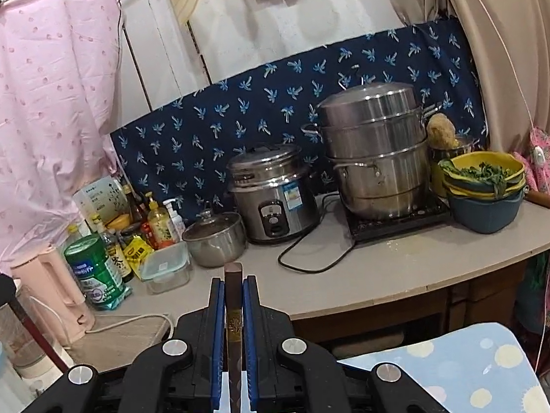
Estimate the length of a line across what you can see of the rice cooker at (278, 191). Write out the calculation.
True span ≈ 21.8 cm
Opposite edges: (235, 201), (308, 185)
Span in the image = √((308 − 235)² + (201 − 185)²) = 75 px
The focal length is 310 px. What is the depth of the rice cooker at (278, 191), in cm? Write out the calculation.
Depth = focal length × true span ÷ span in the image = 310 × 21.8 ÷ 75 = 90.1 cm
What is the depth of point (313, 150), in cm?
104.5
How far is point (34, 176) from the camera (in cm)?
80.9
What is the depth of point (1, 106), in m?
0.692
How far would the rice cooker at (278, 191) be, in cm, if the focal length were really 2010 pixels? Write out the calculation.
Depth = focal length × true span ÷ span in the image = 2010 × 21.8 ÷ 75 = 584.2 cm
